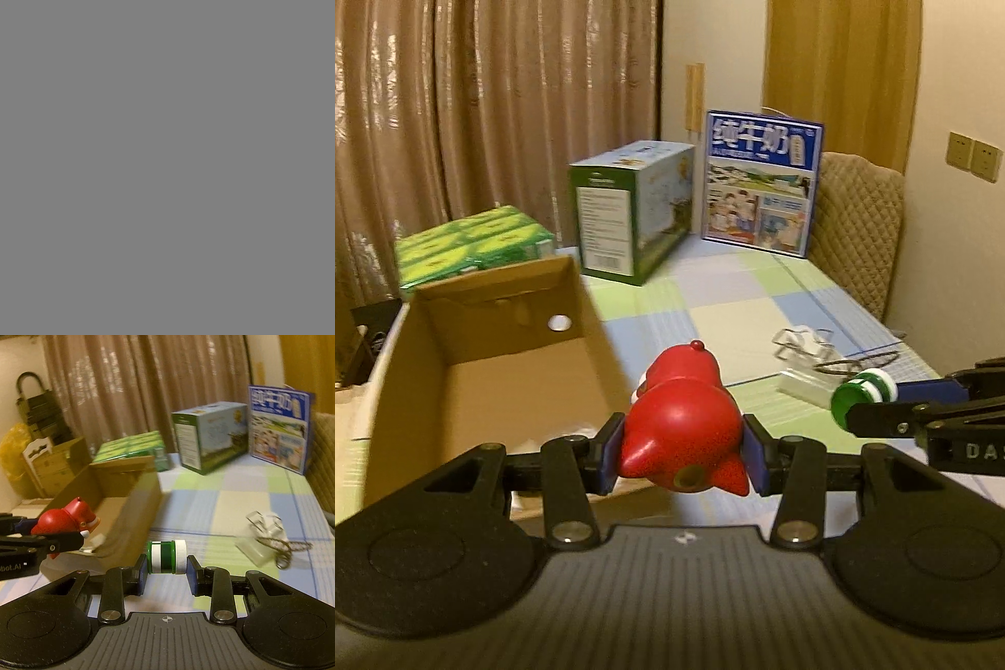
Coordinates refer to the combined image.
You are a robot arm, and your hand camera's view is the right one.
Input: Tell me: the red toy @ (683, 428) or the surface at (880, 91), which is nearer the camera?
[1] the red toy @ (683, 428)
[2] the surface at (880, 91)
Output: 1
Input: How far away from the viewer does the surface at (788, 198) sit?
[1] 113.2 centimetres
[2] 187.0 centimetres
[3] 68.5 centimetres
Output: 3
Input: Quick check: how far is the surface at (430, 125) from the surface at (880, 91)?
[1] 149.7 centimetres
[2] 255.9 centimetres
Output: 1
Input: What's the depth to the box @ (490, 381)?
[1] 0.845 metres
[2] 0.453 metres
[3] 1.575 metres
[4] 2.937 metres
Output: 2
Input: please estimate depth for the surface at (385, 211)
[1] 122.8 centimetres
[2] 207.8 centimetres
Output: 1
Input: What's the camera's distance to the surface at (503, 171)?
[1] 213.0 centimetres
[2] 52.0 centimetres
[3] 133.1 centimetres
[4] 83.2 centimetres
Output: 3
